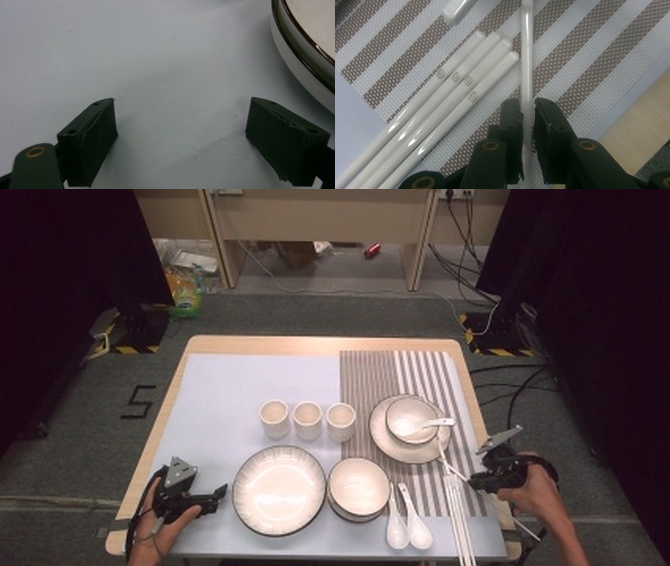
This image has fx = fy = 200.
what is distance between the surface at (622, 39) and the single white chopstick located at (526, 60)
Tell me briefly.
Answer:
I get 6.0 cm.
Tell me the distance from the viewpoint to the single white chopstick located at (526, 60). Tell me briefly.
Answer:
11.9 cm from the camera.
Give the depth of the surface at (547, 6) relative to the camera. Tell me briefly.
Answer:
I'd say 12.3 cm.
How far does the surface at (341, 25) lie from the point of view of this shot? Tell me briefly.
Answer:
Approximately 13.4 cm.
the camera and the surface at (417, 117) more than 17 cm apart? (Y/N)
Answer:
N
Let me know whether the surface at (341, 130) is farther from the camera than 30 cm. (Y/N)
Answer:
N
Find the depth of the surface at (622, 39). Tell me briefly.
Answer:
11.8 cm from the camera.
